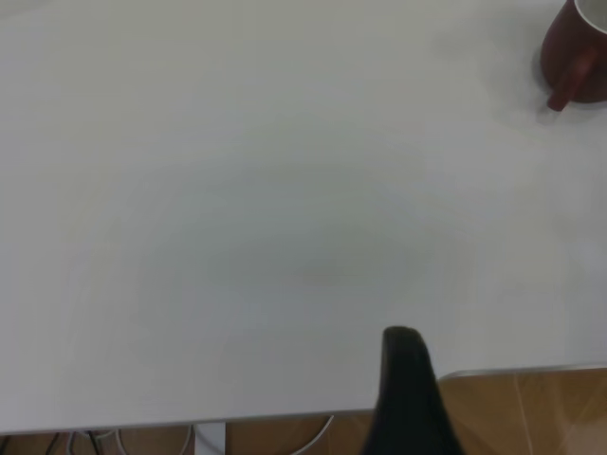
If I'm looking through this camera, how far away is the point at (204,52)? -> 59.3 centimetres
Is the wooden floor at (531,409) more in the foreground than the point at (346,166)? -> no
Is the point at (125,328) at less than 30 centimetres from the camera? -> no
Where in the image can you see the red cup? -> (578,52)
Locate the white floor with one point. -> can't see any white floor
